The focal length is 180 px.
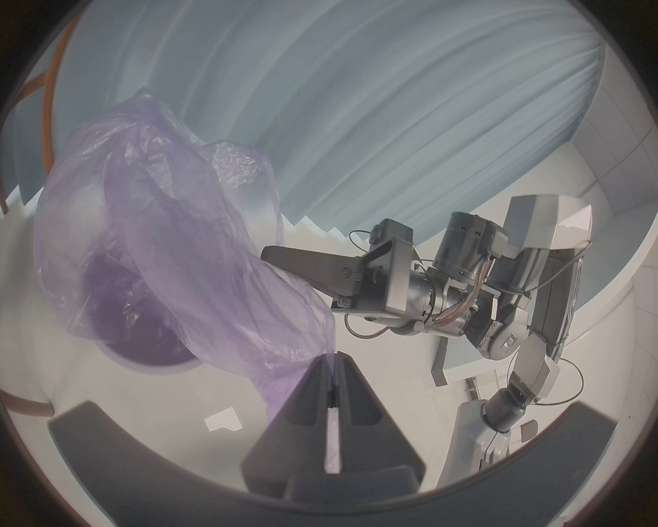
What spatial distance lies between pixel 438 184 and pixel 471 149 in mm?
264

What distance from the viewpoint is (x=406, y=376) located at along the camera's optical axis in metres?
0.838

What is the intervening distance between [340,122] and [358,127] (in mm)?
116

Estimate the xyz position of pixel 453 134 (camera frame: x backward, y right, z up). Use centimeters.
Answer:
(-52.0, 49.7, 51.9)

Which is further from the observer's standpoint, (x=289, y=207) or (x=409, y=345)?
(x=409, y=345)

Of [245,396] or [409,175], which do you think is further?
[409,175]

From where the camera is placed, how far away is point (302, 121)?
36.7 centimetres

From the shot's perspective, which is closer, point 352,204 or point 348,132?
point 348,132

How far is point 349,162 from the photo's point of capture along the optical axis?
1.787 feet

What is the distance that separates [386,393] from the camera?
0.678m

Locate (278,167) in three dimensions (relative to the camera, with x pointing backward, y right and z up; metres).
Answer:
(-0.465, -0.148, 0.280)

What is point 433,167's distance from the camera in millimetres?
702

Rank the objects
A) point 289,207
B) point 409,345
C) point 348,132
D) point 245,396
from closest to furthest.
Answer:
point 245,396 → point 348,132 → point 289,207 → point 409,345

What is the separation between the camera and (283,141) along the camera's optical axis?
0.409 m

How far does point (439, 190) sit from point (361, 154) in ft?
2.264

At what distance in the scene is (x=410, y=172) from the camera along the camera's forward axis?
699 mm

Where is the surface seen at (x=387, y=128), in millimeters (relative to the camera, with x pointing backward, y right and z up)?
(-445, 177, 411)

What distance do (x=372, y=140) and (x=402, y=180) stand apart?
32.4cm

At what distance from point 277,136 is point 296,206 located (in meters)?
0.307

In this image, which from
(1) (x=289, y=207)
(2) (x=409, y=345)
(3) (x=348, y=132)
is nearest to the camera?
(3) (x=348, y=132)

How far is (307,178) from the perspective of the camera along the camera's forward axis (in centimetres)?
57.8

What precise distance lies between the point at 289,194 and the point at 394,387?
0.981 m

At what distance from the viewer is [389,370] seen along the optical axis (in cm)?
76.5
